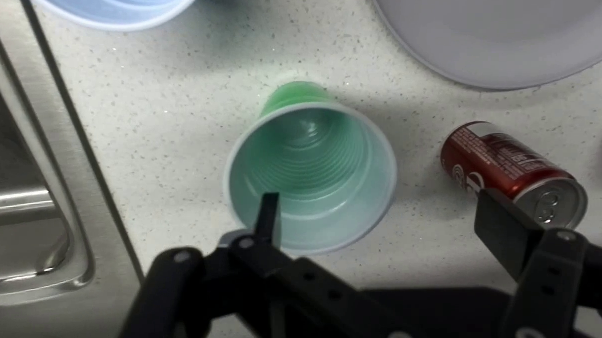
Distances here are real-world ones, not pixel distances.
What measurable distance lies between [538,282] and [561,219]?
193mm

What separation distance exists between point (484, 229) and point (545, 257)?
0.055m

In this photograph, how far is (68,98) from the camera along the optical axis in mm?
285

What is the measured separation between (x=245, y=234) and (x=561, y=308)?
0.283 ft

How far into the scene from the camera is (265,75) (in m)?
0.284

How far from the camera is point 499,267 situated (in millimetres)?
390

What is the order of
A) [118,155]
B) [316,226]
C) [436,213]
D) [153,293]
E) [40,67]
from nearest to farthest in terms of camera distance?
[153,293]
[316,226]
[40,67]
[118,155]
[436,213]

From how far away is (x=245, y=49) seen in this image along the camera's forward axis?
27.5 centimetres

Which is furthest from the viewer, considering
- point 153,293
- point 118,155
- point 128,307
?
point 128,307

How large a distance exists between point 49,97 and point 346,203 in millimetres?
237

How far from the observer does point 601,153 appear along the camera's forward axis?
33.3 centimetres

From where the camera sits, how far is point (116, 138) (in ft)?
0.992

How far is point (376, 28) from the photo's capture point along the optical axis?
0.272 metres

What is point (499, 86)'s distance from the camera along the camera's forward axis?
0.967 feet

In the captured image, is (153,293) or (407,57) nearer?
(153,293)

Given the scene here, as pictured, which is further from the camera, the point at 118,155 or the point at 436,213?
the point at 436,213

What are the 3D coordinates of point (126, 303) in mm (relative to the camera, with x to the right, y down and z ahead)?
(-181, 140, 385)

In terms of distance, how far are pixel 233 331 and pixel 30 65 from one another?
312 millimetres

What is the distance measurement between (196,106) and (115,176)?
0.098 metres

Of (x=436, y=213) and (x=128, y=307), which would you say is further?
(x=128, y=307)

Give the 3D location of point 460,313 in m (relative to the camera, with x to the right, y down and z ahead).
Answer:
(0.038, 0.035, 0.087)

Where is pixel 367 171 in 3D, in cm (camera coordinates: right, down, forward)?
(4.2, 0.1, 22.9)

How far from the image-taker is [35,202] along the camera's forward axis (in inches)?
14.72
